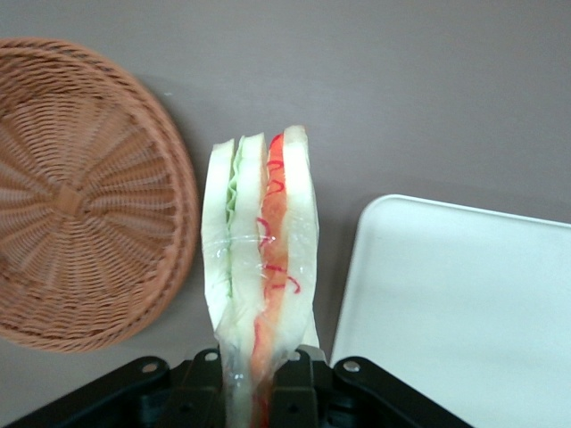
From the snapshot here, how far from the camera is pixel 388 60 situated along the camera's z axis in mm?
330

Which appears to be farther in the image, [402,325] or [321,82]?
[402,325]

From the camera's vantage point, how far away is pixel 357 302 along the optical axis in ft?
1.198

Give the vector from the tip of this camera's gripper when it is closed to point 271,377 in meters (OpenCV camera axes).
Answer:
(0.007, -0.001, -0.053)

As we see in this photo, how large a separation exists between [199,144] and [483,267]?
12.43 inches

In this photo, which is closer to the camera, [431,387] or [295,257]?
[295,257]

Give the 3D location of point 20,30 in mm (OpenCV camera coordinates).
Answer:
(-269, -189, 348)

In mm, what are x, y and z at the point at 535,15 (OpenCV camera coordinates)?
(226, -185, 316)

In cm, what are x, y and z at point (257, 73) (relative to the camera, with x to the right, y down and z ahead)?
(-3.0, -14.3, 33.9)

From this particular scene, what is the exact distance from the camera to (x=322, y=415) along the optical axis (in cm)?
10.6

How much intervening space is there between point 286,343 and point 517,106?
0.337 metres

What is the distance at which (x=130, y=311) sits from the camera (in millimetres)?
341

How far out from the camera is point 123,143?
0.343m

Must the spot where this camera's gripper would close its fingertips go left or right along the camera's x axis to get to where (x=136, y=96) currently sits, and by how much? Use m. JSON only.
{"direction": "left", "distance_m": 0.117}

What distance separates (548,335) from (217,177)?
0.390 metres

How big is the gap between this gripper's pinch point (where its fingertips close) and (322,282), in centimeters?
21.0

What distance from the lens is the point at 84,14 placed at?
13.45 inches

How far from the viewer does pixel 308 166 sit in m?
0.157

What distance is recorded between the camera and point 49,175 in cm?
35.4

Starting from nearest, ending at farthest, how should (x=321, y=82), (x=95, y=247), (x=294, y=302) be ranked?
1. (x=294, y=302)
2. (x=321, y=82)
3. (x=95, y=247)

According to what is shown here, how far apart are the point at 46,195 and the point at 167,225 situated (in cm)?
13.2

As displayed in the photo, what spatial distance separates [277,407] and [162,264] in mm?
294

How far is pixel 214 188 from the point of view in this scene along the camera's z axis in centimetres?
15.0

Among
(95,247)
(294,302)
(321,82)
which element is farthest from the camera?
(95,247)

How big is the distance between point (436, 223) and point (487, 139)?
9.4cm

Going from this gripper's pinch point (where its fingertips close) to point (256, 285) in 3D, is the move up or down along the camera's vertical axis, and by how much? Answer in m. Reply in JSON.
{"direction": "up", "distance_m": 0.028}
